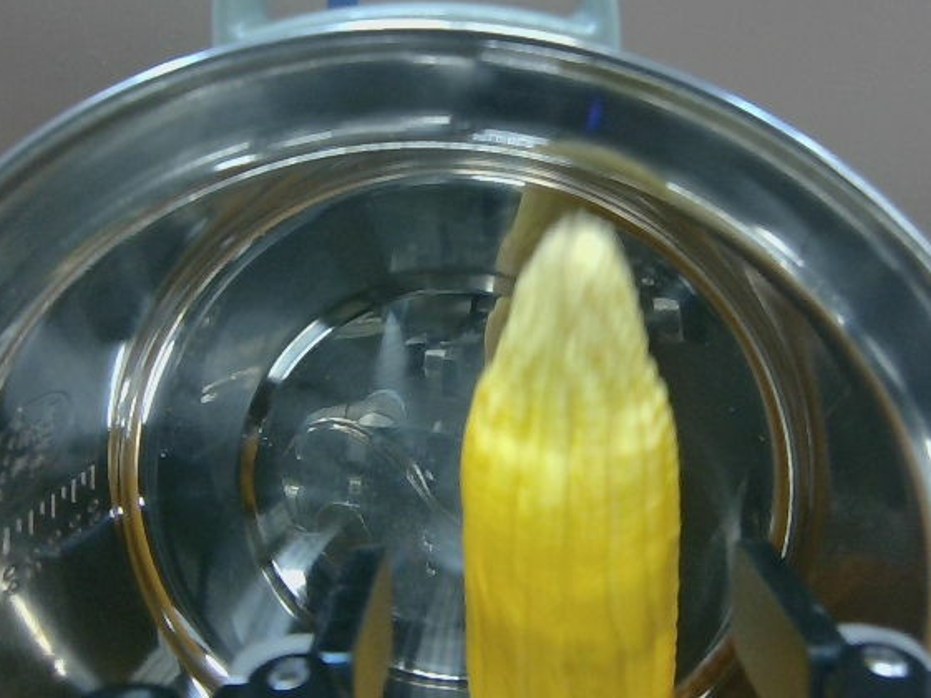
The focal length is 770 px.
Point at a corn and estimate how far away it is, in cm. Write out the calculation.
Location: (568, 470)
Edges: (463, 455), (676, 455)
Apparent size = 676 - 463 = 213 px
Real size ~ 4.7 cm
Distance = focal length * real size / apparent size = 770 * 4.7 / 213 = 17.0 cm
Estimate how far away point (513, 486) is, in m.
0.164
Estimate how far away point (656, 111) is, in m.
0.125
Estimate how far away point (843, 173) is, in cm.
12.4
